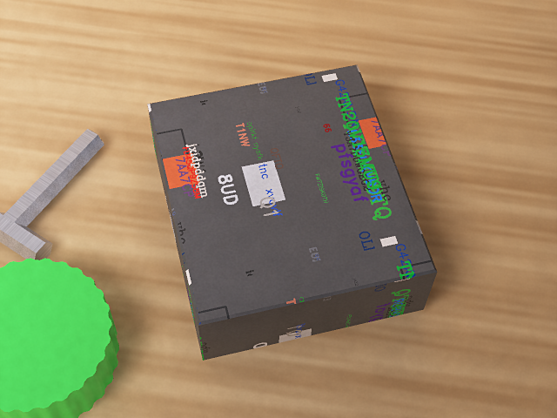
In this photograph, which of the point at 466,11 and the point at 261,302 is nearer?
the point at 261,302

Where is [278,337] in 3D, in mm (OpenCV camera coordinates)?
(0, 41, 297)

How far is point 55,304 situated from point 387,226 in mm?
106

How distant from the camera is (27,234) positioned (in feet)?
1.022

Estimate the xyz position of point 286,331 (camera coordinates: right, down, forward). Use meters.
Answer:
(0.003, 0.039, 0.295)

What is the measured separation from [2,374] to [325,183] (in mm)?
115

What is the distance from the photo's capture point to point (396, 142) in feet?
1.131

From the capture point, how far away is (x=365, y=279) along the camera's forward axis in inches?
11.14

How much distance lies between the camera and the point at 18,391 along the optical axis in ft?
0.894

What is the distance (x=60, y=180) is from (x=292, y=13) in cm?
11.9

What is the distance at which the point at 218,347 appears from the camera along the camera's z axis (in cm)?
29.2

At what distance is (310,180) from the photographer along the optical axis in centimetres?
30.1

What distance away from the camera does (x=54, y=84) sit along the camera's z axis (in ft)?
1.166

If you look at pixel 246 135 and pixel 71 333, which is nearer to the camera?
pixel 71 333

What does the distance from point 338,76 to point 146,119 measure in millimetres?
75

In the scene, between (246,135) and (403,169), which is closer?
(246,135)

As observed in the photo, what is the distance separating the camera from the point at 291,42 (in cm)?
36.9
